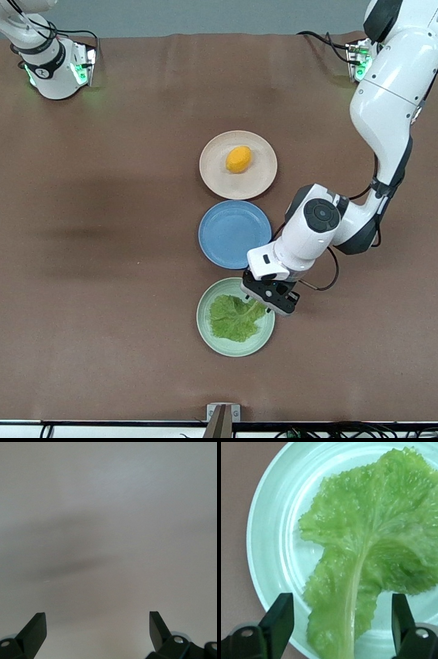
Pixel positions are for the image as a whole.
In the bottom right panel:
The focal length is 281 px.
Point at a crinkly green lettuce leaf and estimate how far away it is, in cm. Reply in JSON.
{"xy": [393, 530], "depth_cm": 18.7}
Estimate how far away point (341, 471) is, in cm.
22.6
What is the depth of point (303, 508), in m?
0.216
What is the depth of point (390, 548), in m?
0.188
